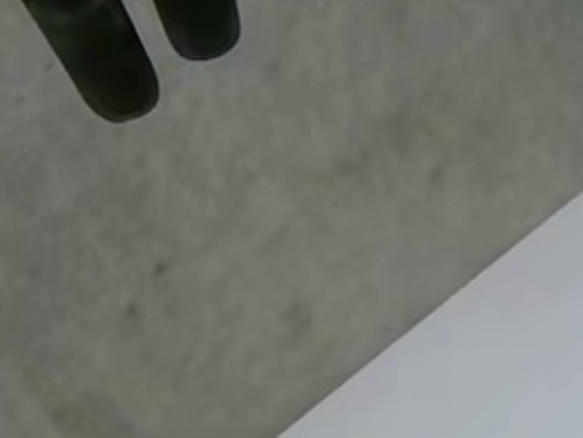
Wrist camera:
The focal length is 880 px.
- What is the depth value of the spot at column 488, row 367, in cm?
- Close to 62.7 cm.
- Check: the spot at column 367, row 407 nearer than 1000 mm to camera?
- Yes
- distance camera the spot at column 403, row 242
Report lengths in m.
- Roughly 0.811 m.
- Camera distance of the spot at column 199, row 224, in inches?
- Roughly 28.5 in.
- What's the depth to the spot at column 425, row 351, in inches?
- About 28.6 in from the camera.
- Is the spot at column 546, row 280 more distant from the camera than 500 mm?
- Yes
